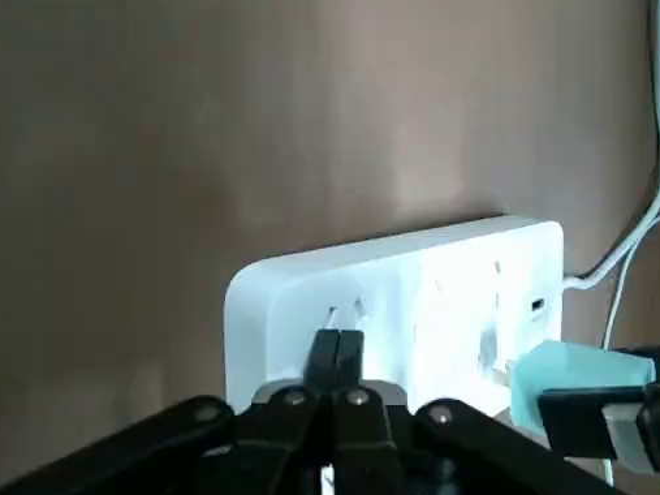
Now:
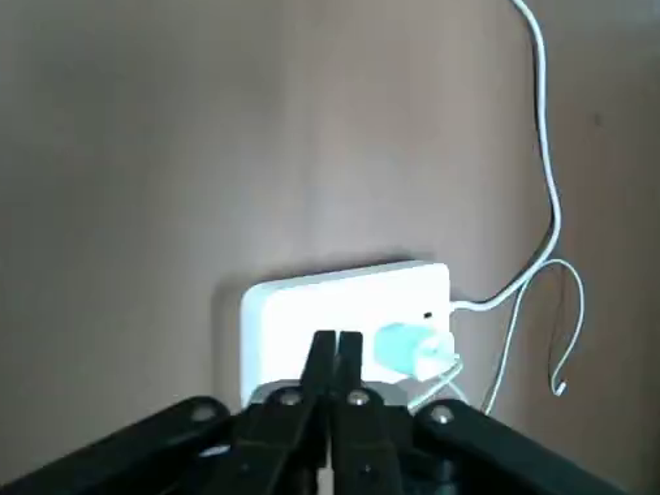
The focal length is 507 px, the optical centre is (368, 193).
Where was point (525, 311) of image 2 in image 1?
[626, 287]
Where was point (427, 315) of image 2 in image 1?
[537, 304]
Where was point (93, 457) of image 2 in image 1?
on the gripper
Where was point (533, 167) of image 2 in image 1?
[643, 88]
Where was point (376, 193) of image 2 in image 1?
[455, 105]
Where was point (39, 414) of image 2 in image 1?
out of view
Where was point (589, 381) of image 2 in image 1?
out of view
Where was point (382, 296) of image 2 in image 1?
[473, 277]
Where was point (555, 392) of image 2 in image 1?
hidden
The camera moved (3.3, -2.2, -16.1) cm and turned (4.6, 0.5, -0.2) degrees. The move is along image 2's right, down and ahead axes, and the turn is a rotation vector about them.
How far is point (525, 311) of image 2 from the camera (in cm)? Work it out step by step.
Match in image 1: (626, 287)
Lens distortion: small
Corrected for the turn = (626, 287) rotated by (-4.6, -0.5, 0.2) degrees = (625, 330)
Disparity in x = 625 - 525 = 100 px
Pixels from centre = 625 - 368 = 257 px
Depth = (focal length × move right - pixels from centre × move ahead) / disparity = (507 × 3.3 - 257 × (-16.1)) / 100 = (1673.1 - (-4137.7)) / 100 = 5810.8 / 100 = 58.1 cm
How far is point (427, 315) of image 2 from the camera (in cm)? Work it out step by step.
Match in image 1: (537, 304)
Lens distortion: small
Corrected for the turn = (537, 304) rotated by (-4.6, -0.5, 0.2) degrees = (535, 348)
Disparity in x = 535 - 427 = 108 px
Pixels from centre = 535 - 368 = 167 px
Depth = (focal length × move right - pixels from centre × move ahead) / disparity = (507 × 3.3 - 167 × (-16.1)) / 108 = (1673.1 - (-2688.7)) / 108 = 4361.8 / 108 = 40.4 cm
